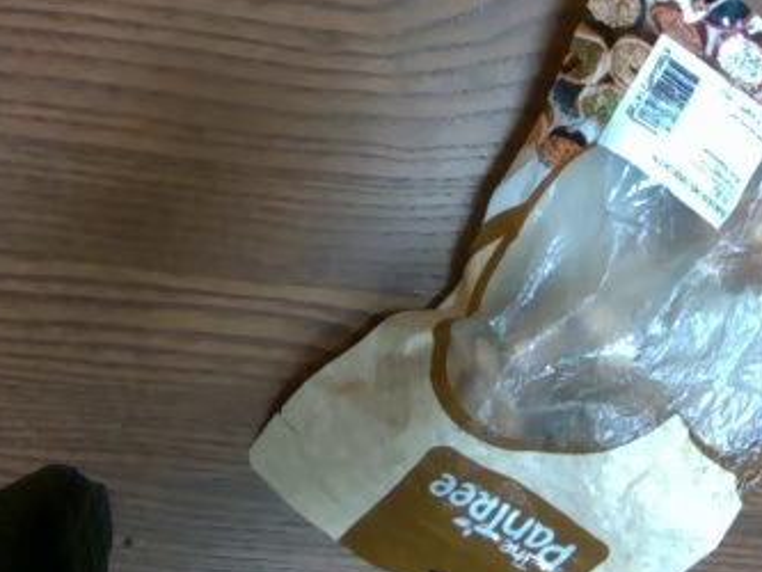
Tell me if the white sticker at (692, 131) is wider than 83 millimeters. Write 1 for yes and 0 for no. 0
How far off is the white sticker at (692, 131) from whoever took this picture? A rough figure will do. ~216 millimeters
